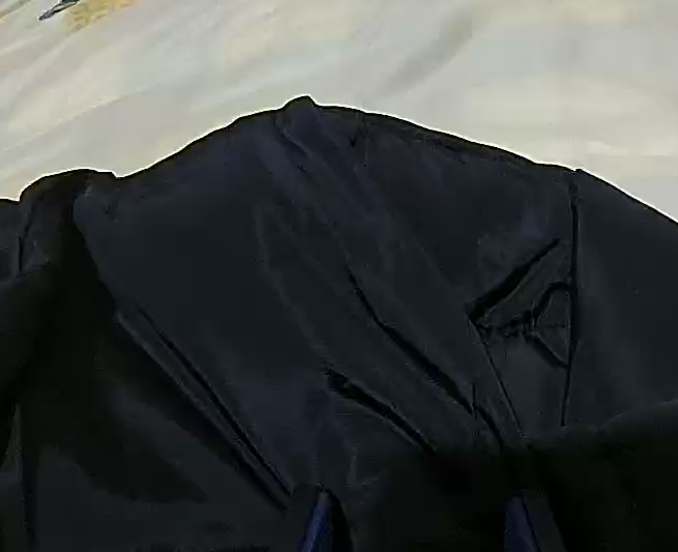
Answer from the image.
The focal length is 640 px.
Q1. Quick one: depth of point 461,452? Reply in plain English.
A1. Relative to the camera, point 461,452 sits at a depth of 115 mm.

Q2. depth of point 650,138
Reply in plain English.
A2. Measured from the camera, point 650,138 is 222 mm away.

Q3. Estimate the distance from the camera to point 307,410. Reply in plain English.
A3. Measured from the camera, point 307,410 is 126 mm away.

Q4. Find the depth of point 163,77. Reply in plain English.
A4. From where the picture was taken, point 163,77 is about 364 mm away.

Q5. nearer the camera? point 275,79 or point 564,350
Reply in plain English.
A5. In the depth comparison of point 275,79 and point 564,350, the closer one is point 564,350.

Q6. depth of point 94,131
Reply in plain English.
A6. The distance between the camera and point 94,131 comes out to 345 mm.

